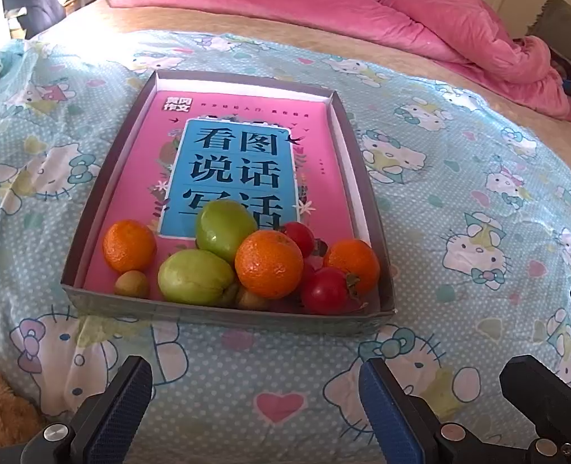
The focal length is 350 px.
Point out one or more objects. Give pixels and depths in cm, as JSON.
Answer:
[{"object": "shallow grey cardboard tray", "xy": [80, 246], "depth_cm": 20.8}, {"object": "pale blue cartoon-cat bedsheet", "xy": [461, 235], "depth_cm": 34.0}, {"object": "biggest orange", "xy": [269, 263], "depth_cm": 19.4}]

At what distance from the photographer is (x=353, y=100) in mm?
475

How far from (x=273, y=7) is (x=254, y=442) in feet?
2.70

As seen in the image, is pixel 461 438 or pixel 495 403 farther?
pixel 495 403

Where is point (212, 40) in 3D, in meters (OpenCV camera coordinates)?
(-0.117, -0.330, 0.515)

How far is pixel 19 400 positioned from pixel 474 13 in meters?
1.02

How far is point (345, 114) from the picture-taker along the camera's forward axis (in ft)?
1.20

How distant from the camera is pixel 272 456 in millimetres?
190

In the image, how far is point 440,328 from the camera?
254 millimetres

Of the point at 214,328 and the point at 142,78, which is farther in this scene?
the point at 142,78

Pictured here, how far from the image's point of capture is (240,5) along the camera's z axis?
26.53 inches

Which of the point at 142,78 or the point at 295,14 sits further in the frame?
the point at 295,14

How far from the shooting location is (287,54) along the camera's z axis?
544mm

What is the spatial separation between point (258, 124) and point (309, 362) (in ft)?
0.84

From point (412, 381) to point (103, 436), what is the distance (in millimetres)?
213

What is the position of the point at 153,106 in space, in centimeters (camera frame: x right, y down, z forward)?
(-14.4, -14.4, 35.2)

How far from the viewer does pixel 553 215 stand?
0.43 m

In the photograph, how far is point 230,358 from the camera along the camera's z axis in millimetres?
205
